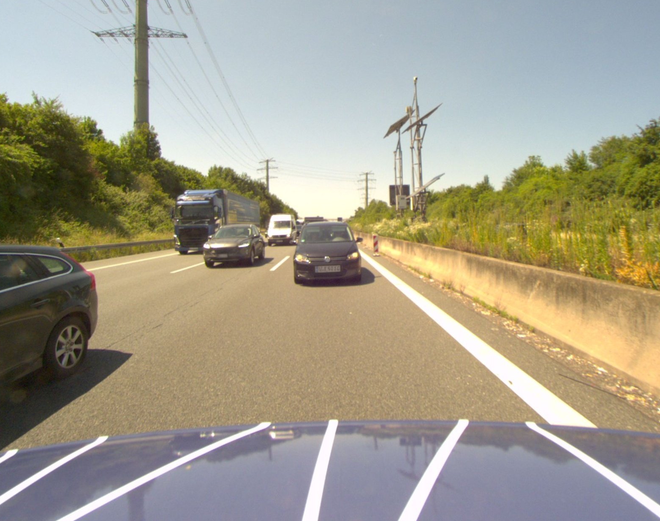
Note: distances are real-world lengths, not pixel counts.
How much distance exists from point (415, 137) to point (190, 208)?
14.1 m

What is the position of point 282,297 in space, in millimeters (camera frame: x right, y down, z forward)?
(-1102, 828, 9079)

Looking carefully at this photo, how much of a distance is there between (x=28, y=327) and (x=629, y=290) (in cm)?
592

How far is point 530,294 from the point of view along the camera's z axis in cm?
542

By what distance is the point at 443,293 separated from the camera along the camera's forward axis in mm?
8766

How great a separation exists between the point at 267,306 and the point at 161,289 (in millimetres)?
4244

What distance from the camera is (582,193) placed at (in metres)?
39.7

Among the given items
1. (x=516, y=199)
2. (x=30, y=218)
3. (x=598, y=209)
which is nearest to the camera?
(x=30, y=218)

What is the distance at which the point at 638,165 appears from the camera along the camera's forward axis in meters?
33.8

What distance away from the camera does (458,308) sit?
24.0 feet

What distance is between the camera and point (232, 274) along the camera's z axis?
526 inches

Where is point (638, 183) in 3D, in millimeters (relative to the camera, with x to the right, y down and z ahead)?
(25878, -6506, 31490)

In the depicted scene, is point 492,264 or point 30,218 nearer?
point 492,264

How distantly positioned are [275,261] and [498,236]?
11.5 meters

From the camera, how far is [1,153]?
74.9 feet

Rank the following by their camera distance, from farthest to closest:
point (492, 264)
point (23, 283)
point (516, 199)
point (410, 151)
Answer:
point (516, 199) → point (410, 151) → point (492, 264) → point (23, 283)

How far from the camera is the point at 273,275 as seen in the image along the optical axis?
42.1 feet

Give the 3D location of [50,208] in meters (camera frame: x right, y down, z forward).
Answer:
(-18.82, -3.58, 25.87)

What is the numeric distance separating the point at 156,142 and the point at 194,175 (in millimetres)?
9763

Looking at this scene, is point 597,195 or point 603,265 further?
point 597,195

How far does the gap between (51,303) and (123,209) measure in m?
35.5

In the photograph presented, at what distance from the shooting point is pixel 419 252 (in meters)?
11.9

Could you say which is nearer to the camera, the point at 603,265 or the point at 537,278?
the point at 603,265
